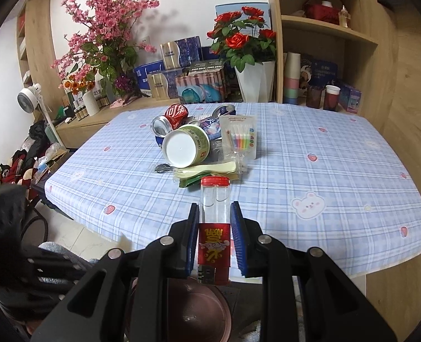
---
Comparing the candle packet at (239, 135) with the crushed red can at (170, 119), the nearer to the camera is the candle packet.
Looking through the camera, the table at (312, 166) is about 0.328 m away.
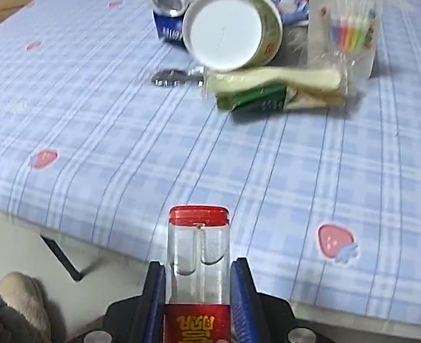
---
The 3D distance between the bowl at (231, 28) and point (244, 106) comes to 0.068 m.
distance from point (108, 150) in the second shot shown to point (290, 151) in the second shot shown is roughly 0.156 m
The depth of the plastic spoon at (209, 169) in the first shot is 0.309 m.
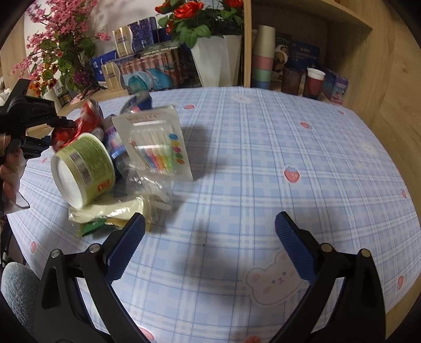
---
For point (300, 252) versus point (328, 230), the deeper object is point (328, 230).
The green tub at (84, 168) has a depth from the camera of 0.134 m.
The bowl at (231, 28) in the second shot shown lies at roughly 0.287 m from the camera.
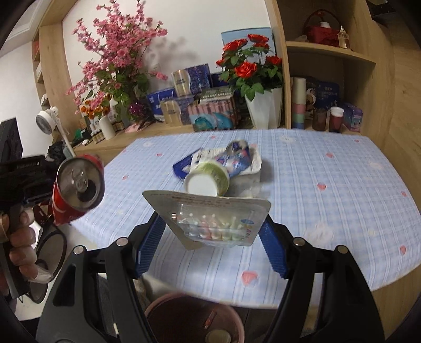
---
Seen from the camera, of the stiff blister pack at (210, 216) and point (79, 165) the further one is point (79, 165).
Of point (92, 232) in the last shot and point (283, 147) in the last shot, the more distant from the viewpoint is point (283, 147) in the last shot.
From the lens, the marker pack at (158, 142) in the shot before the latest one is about 0.153 m away.
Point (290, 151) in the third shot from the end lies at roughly 0.283 m from the camera.
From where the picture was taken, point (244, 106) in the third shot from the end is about 0.297 m away.
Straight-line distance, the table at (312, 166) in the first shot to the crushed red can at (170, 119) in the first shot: 0.334 m.
